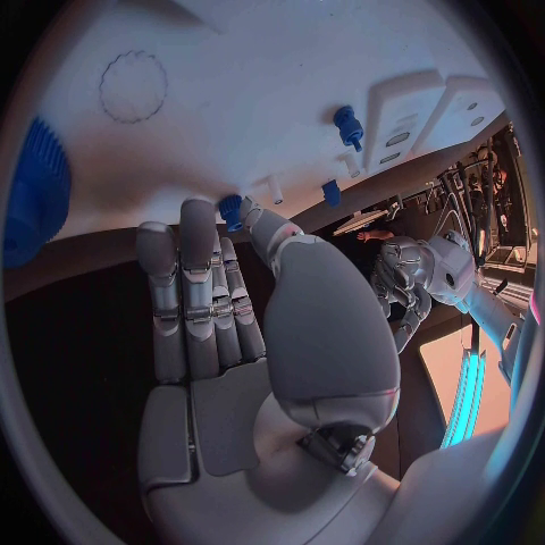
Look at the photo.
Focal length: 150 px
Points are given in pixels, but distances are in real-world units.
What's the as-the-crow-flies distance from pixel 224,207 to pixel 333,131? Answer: About 9.2 cm.
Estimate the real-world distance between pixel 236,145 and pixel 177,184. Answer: About 3.8 cm.
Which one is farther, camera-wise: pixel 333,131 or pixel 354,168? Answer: Pixel 354,168.
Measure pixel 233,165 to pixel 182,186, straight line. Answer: About 3.3 cm.
